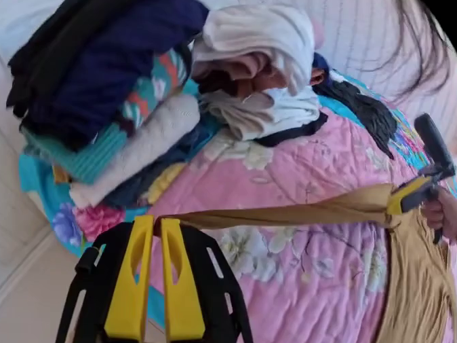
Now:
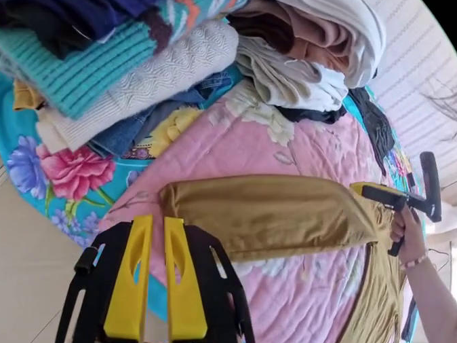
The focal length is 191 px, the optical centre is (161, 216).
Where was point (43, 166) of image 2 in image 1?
[77, 221]
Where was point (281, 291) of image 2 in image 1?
[280, 295]
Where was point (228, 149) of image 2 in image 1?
[207, 186]
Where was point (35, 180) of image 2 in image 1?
[73, 232]
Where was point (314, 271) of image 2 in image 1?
[319, 271]
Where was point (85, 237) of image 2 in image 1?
hidden
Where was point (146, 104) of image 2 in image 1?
[137, 169]
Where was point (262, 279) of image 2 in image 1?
[255, 285]
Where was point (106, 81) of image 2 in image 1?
[103, 160]
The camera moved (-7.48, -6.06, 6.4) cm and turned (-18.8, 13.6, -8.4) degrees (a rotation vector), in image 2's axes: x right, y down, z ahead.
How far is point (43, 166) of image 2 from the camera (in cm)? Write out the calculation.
Same point in image 1: (77, 221)
Lens distortion: too large to triangulate
Depth ≈ 24.8 cm
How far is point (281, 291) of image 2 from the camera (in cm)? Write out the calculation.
Same point in image 1: (280, 295)
Lens distortion: too large to triangulate
Depth ≈ 23.2 cm
